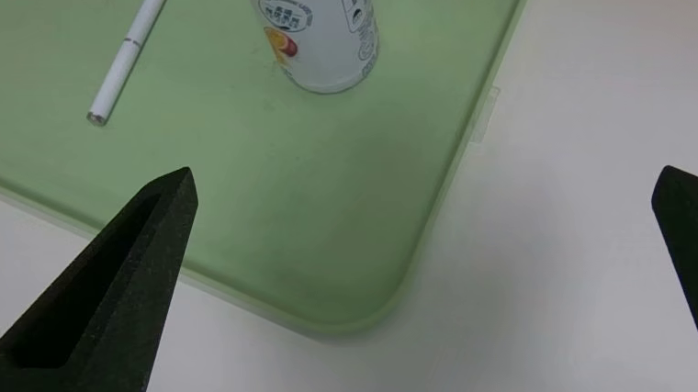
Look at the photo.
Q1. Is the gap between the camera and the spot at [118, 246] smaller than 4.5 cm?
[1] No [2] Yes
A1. [1]

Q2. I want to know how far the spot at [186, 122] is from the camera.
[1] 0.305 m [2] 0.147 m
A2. [1]

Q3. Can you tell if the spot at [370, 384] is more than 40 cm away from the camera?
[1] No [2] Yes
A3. [1]

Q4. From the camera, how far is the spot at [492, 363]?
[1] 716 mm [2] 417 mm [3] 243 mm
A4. [3]

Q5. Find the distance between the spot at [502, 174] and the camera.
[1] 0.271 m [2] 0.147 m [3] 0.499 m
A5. [1]

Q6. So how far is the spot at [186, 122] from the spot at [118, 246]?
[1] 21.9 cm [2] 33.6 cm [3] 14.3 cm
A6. [1]

